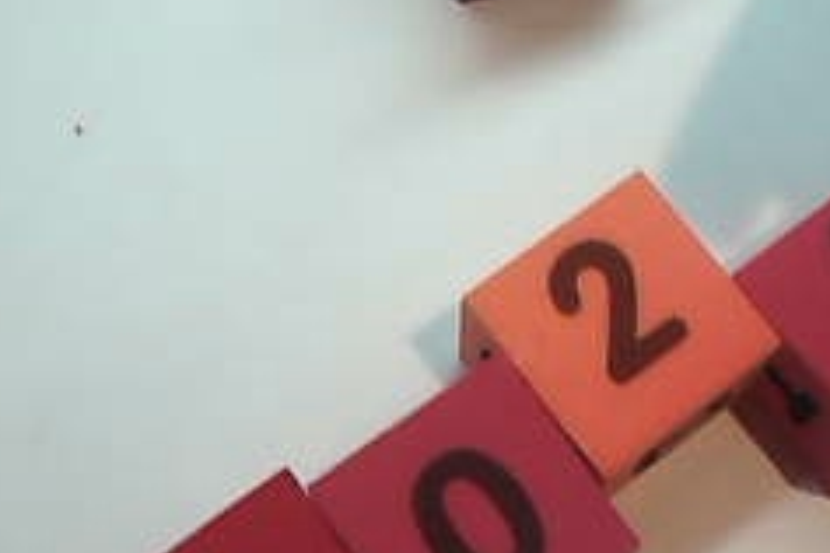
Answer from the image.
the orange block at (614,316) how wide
5 centimeters
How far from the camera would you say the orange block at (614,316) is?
35 centimeters
